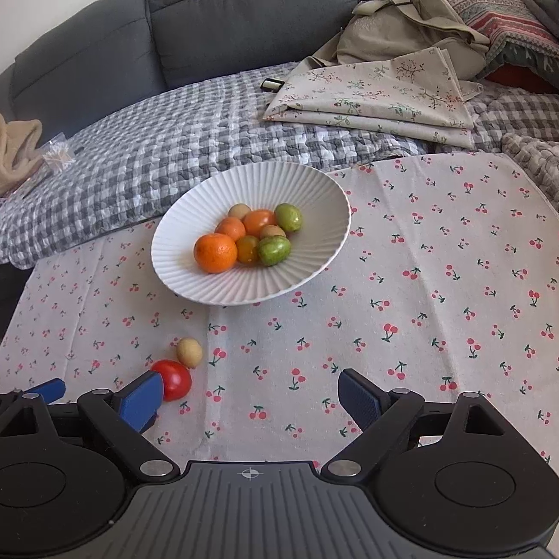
A grasp on the green fruit near (x=273, y=249) requires a jaw opening of about 0.032 m.
The distance between the lens and the beige bag is 0.443 m.
Of the white ribbed plate and the green fruit near (x=273, y=249), the one farther from the camera is the white ribbed plate.
